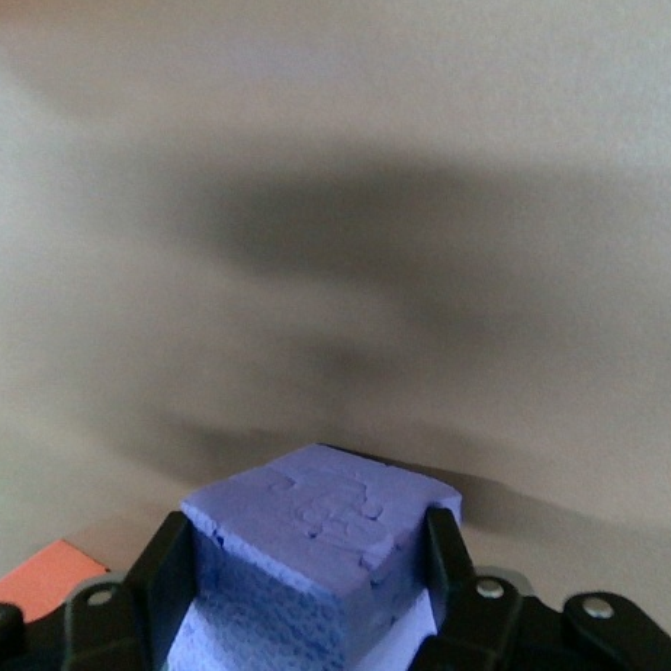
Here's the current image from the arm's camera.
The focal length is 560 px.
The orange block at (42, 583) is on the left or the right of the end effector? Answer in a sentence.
In the photo, the orange block at (42, 583) is found to the left of the gripper.
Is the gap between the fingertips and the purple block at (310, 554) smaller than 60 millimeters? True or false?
true
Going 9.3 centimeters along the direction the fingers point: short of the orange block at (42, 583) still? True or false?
false
